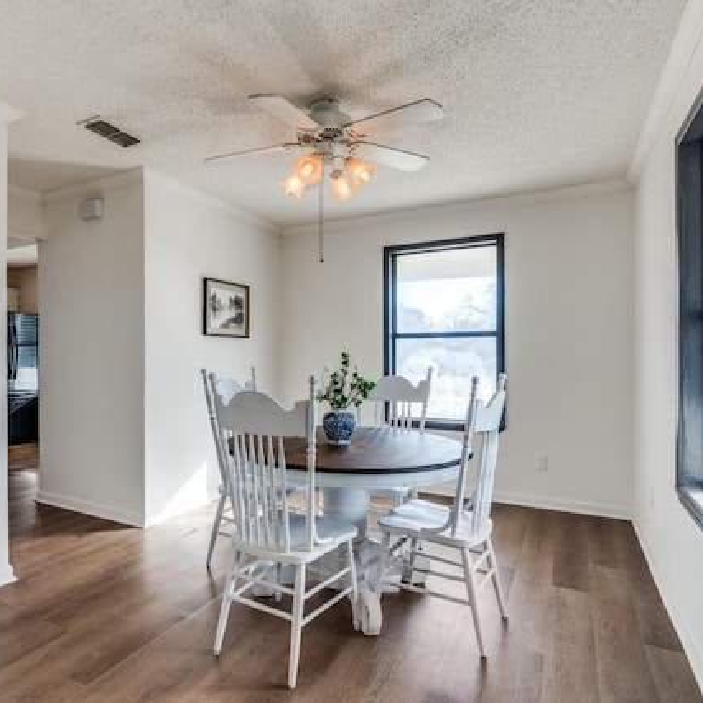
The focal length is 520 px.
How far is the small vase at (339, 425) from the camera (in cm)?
259.0
